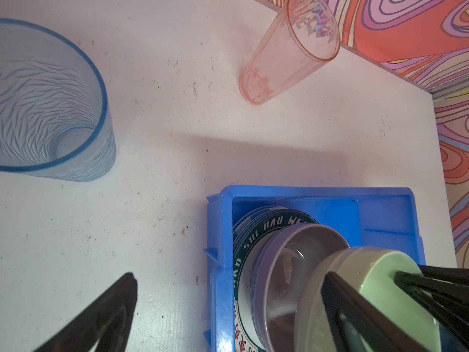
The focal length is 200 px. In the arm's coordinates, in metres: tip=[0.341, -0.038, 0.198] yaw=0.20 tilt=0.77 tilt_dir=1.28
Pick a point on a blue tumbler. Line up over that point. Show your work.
Blue tumbler: at (23, 99)
Where the gripper would land: (169, 240)
Error right in the picture ≈ -0.134 m
Error up in the picture ≈ 0.120 m
Picture right, in the arm's axes = (cos(yaw), sin(yaw)) = (cos(0.20), sin(0.20)) = (0.980, 0.199)
Picture up, in the arm's axes = (-sin(yaw), cos(yaw)) = (-0.199, 0.980)
Move = error right × picture right + error up × picture up = -0.134 × (0.980, 0.199) + 0.120 × (-0.199, 0.980) = (-0.155, 0.091) m
Target = tip + move = (0.341, -0.038) + (-0.155, 0.091) = (0.186, 0.053) m
Distance to move = √((-0.155)² + 0.091²) = 0.180 m
Lined up before moving (within 0.02 m)? 0.180 ≥ 0.02, so no
